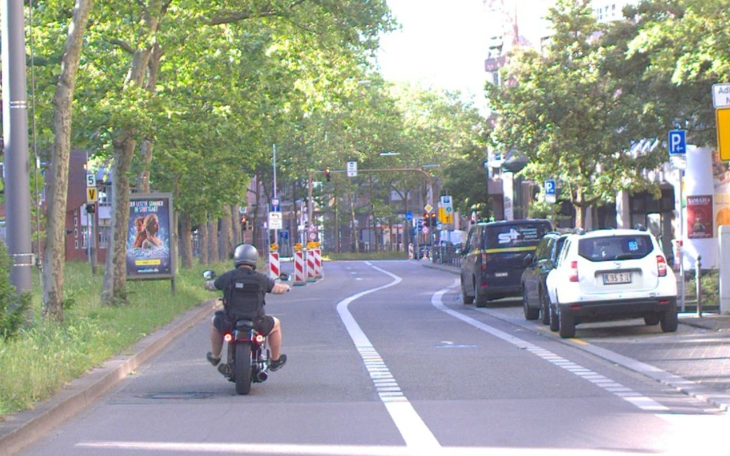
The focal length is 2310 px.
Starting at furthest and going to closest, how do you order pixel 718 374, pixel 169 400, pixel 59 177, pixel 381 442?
pixel 59 177
pixel 718 374
pixel 169 400
pixel 381 442

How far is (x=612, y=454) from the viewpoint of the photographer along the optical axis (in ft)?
57.0

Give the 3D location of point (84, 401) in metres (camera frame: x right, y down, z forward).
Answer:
(-2.67, 1.64, 21.99)

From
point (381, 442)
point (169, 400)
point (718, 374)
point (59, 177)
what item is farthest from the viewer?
point (59, 177)

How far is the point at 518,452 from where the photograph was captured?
57.4 feet

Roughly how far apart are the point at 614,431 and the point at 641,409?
8.31 feet

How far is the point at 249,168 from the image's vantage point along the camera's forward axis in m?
69.3

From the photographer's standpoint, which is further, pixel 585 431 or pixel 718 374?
pixel 718 374

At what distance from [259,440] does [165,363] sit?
1228cm

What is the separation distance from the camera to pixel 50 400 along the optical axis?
20835mm

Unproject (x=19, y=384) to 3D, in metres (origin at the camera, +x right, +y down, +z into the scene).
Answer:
(-3.02, 1.35, 20.09)

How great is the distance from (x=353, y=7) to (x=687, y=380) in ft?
102

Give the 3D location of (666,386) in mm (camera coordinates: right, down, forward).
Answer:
(3291, 1718, 25303)

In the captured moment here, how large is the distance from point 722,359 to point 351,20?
29.0 meters

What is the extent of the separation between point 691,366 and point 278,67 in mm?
39021

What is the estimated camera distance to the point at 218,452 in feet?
58.3

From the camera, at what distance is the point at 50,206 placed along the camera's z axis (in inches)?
1230

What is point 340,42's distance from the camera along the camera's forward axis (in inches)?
2321

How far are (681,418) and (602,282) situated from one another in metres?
13.7

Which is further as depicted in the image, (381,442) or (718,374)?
(718,374)

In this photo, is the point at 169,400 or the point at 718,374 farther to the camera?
the point at 718,374

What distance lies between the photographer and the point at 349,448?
1810 cm

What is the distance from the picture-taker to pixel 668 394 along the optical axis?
24.1 meters
